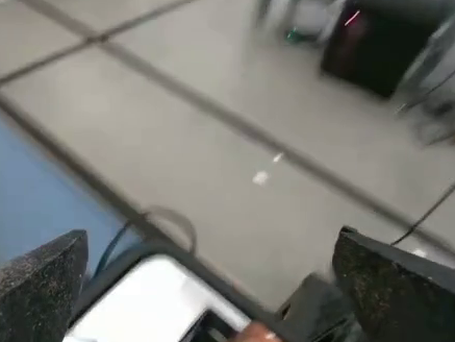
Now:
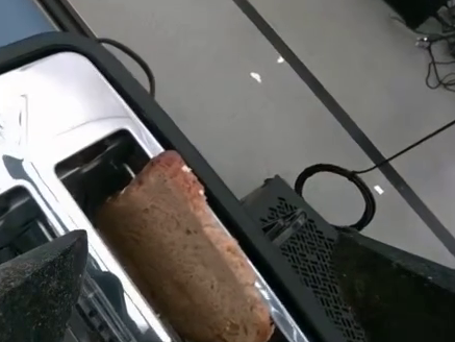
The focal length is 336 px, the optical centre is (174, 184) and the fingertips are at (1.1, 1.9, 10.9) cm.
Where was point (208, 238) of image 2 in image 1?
out of view
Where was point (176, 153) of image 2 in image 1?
[260, 324]
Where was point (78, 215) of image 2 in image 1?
out of view
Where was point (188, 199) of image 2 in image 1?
out of view
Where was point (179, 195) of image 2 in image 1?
out of view
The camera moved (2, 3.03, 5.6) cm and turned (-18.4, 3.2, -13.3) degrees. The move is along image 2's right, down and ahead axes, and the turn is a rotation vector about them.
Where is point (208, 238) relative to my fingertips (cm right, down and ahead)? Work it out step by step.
In image 1: out of view, so can't triangulate
Depth by eye ≈ 12.2 cm
Right of the camera = (x - centre x) · depth / focal length = (208 - 174) · 12.2 / 336 = 1.2 cm
Down from the camera = (y - centre y) · depth / focal length = (238 - 184) · 12.2 / 336 = 2.0 cm
Offset = (right, down, depth) - fingertips = (1.2, 2.0, 12.2) - (1.1, 1.9, 10.9) = (0.1, 0.1, 1.3) cm
Between the fingers? maybe
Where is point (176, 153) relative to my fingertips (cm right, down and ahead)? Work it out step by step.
In image 1: (260, 324)
Lens distortion: small
Without the rotation = (260, 324) rotated by (18.4, -3.2, 13.3) degrees = (215, 221)
Disparity in y = 221 - 153 = 68 px
Pixels from centre = 221 - 184 = 37 px
Depth = (focal length · move down - pixels from centre · move ahead) / disparity = (336 · 3.03 - 37 · 5.6) / 68 = (1018.08 - 207.2) / 68 = 810.88 / 68 = 11.9 cm
Right of the camera = (x - centre x) · depth / focal length = (176 - 174) · 11.9 / 336 = 0.1 cm
Down from the camera = (y - centre y) · depth / focal length = (153 - 184) · 11.9 / 336 = -1.1 cm
Offset = (right, down, depth) - fingertips = (0.1, -1.1, 11.9) - (1.1, 1.9, 10.9) = (-1.0, -3.0, 1.0) cm
Between the fingers? no
